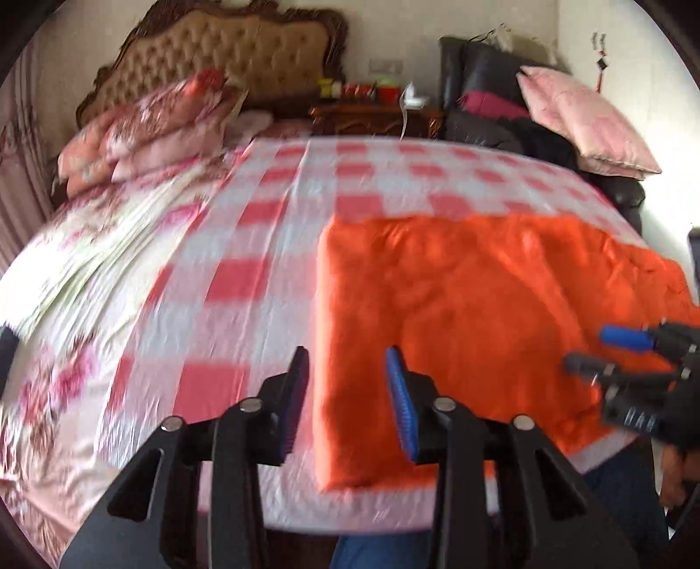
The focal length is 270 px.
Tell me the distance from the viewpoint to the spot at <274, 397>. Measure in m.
0.082 m
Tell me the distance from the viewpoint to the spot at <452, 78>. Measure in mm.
940 mm
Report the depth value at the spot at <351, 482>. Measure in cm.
11.4 cm
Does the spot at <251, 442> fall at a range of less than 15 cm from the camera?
yes
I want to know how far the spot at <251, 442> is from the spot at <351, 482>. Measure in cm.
8.2 cm
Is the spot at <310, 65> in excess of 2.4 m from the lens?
no
